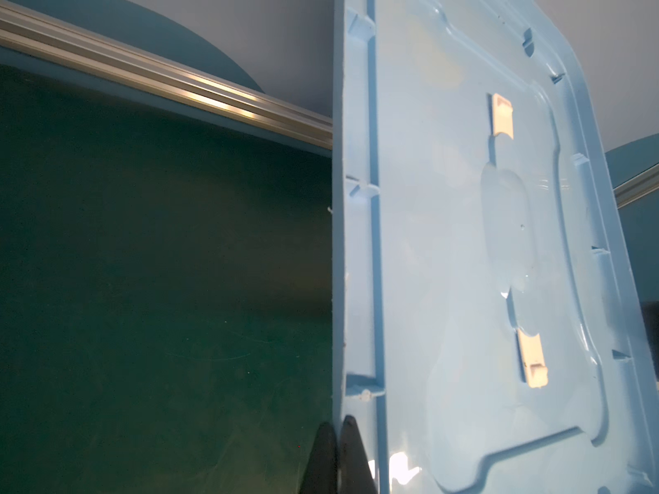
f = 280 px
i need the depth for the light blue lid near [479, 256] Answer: about 6.0 inches
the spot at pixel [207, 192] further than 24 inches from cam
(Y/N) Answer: N
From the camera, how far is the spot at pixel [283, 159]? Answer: about 18.4 inches
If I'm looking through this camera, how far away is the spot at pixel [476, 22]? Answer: about 8.0 inches
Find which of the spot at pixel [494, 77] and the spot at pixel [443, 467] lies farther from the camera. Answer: the spot at pixel [494, 77]
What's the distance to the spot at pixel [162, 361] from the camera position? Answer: about 11.0 inches
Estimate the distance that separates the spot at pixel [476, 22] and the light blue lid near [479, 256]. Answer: about 6.3 inches
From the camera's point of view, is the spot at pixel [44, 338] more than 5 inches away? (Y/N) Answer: Y
